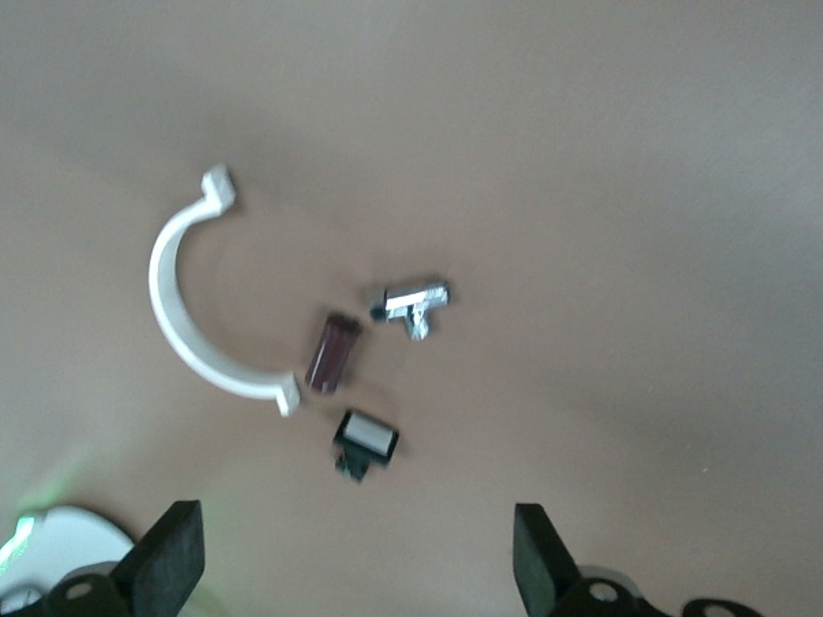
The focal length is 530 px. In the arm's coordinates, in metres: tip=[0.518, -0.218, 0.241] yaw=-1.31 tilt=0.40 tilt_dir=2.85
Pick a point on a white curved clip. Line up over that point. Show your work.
White curved clip: pixel (255, 384)
Spot straight below the gripper: (448, 284)
Error right in the image ≈ -0.159 m
Error up in the image ≈ -0.097 m
Image right, in the arm's axes = (cos(yaw), sin(yaw)) = (cos(-1.31), sin(-1.31)) = (0.258, -0.966)
Image up, in the arm's axes = (-sin(yaw), cos(yaw)) = (0.966, 0.258)
Move = error right · image right + error up · image up = -0.159 · (0.258, -0.966) + (-0.097) · (0.966, 0.258) = (-0.135, 0.129) m
Target = tip + move = (0.518, -0.218) + (-0.135, 0.129) = (0.383, -0.089) m
Length of the move = √((-0.135)² + 0.129²) = 0.187 m
Lined up before the move (within 0.02 m)? 0.187 ≥ 0.02, so no
